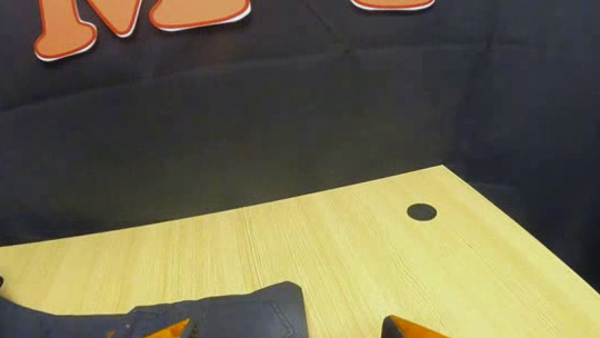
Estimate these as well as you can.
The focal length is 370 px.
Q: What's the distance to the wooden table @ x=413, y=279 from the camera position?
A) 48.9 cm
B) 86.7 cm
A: A
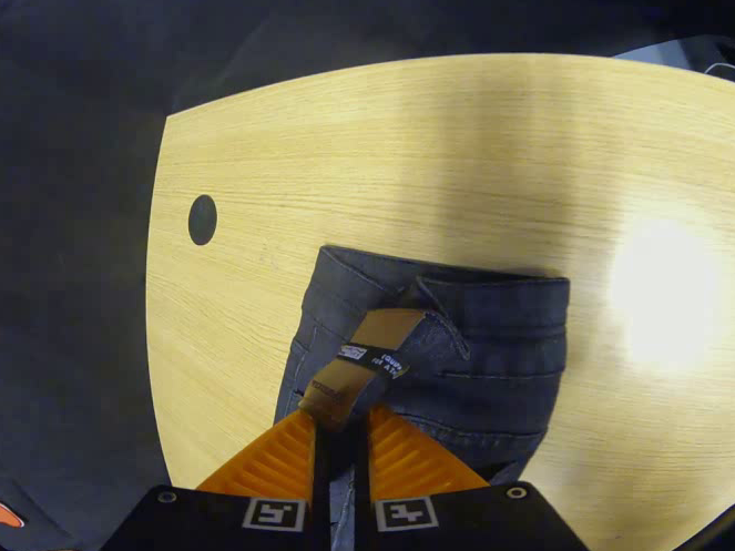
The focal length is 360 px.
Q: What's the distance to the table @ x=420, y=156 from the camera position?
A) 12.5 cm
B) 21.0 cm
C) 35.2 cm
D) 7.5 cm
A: B
